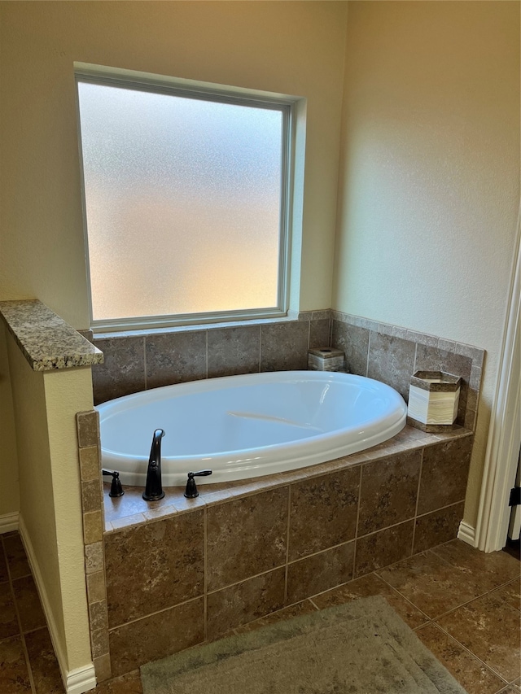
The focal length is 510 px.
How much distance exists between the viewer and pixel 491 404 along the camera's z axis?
88.0 inches

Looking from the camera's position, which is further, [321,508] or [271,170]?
[271,170]

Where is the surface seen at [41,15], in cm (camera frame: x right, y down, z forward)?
(-87, -132, 204)

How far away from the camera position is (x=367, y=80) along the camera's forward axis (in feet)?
8.75

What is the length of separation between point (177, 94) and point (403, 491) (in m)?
2.14

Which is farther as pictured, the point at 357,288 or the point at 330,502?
the point at 357,288

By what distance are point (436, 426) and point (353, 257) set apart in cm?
108

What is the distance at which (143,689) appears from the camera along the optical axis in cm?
156

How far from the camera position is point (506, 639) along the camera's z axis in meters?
1.81

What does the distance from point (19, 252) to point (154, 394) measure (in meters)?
0.86

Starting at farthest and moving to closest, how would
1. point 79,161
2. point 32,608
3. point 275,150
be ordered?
point 275,150
point 79,161
point 32,608

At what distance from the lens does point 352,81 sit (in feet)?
9.06

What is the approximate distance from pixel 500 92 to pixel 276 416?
179 cm

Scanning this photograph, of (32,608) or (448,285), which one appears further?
(448,285)

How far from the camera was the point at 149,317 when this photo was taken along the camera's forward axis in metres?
2.67

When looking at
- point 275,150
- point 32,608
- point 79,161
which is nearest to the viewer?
point 32,608

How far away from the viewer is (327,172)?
2.92 metres

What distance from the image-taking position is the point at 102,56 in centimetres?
220

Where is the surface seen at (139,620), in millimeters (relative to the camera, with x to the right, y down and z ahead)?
(-379, 857, 1613)

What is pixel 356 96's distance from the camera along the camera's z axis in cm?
275

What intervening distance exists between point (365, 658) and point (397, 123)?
2.31 metres

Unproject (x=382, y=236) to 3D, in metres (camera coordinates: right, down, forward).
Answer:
(0.64, -0.58, 2.71)

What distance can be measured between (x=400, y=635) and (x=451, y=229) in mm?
1669
